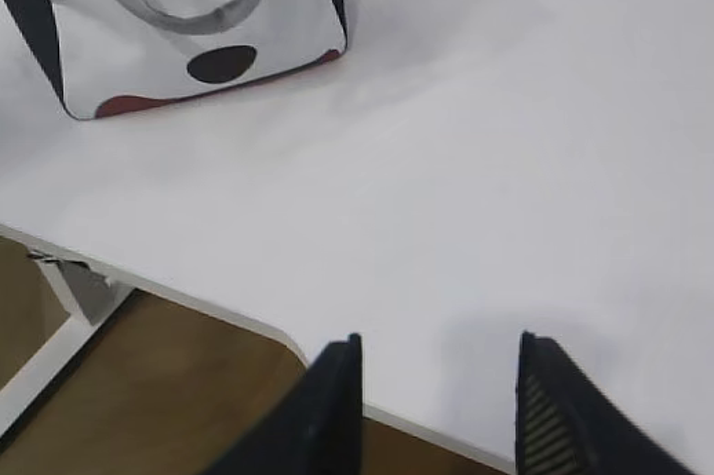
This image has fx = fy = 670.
Say whether the bag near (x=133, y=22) is less than 600 millimeters from the pincer tips. Answer: yes
